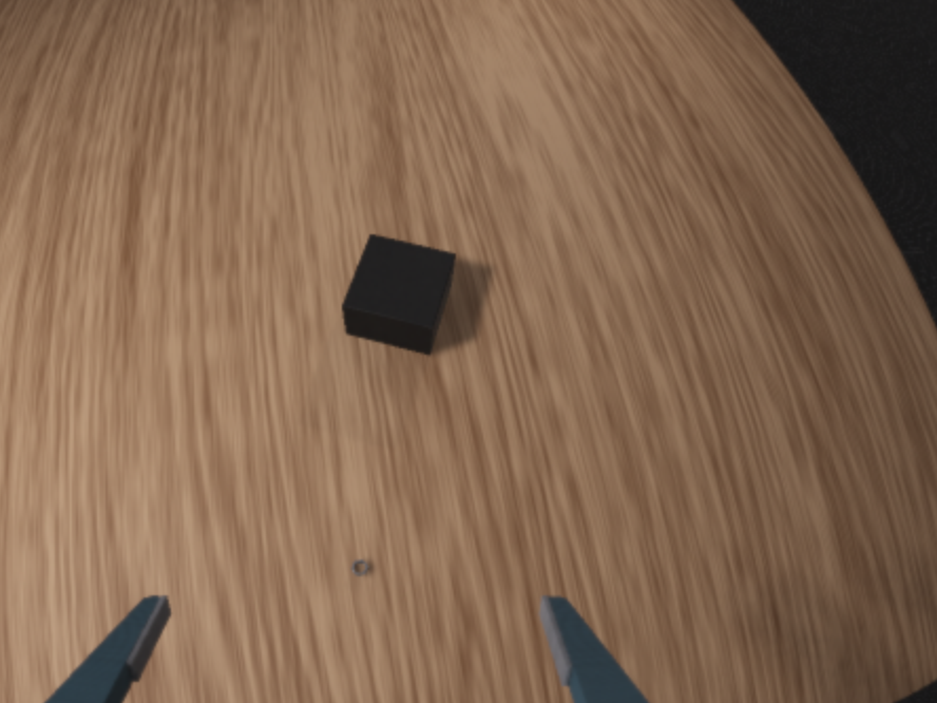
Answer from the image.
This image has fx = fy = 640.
The distance separating point 545,653 from the fingertips is 29.4cm.
The jaws are nearer to one of point 775,423 and point 522,685, namely point 522,685.
In the plane normal to the approach direction, the tool must move to align with the box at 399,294 by 1.2cm to the right and 1.7cm up.
